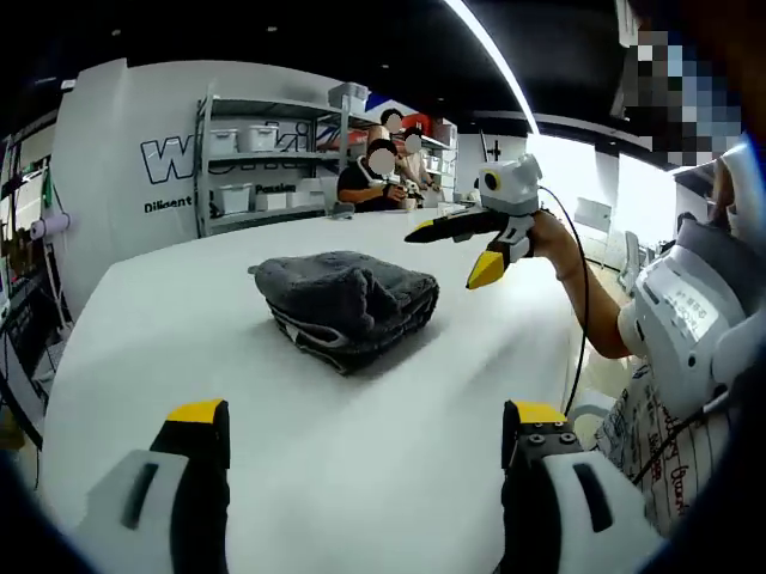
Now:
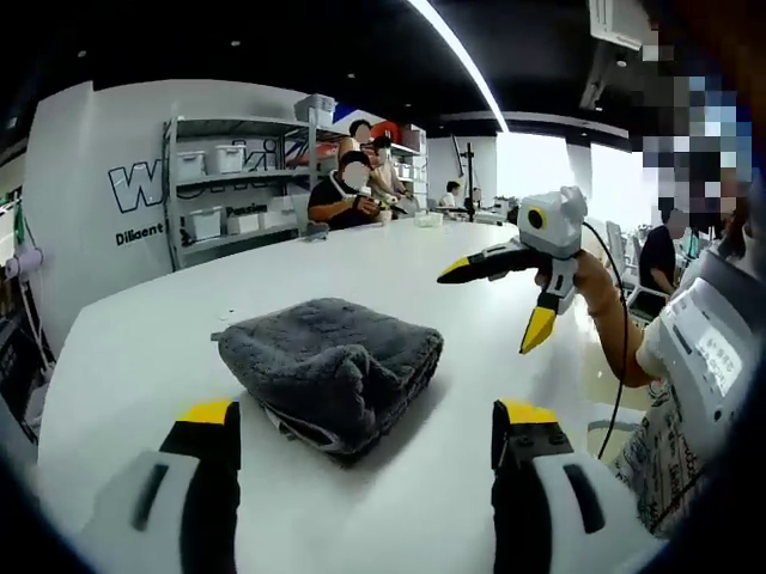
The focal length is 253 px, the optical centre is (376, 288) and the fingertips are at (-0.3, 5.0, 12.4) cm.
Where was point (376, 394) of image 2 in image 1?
[378, 306]
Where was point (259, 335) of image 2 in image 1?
[289, 267]
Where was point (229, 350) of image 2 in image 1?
[265, 274]
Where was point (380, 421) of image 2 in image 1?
[378, 329]
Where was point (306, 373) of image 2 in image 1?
[326, 279]
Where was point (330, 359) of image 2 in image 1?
[345, 269]
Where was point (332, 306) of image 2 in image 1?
[350, 256]
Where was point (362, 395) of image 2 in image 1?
[365, 297]
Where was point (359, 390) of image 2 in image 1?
[364, 293]
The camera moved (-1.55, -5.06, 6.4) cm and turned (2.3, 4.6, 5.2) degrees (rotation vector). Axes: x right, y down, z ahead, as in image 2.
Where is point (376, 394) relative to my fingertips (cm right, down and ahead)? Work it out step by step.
In image 1: (378, 306)
Lens distortion: too large to triangulate
Estimated depth ≈ 17.7 cm
Right of the camera ≈ 0.0 cm
Down from the camera ≈ 7.9 cm
From the fingertips = (right, down, depth) - fingertips = (0.0, 7.9, 17.7) - (-0.3, 5.0, 12.4) = (0.3, 2.9, 5.3) cm
Between the fingers? no
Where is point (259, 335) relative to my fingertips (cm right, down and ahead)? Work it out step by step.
In image 1: (289, 267)
Lens distortion: too large to triangulate
Estimated depth ≈ 22.9 cm
Right of the camera ≈ -11.6 cm
Down from the camera ≈ 4.7 cm
From the fingertips = (right, down, depth) - fingertips = (-11.6, 4.7, 22.9) - (-0.3, 5.0, 12.4) = (-11.3, -0.3, 10.5) cm
Between the fingers? no
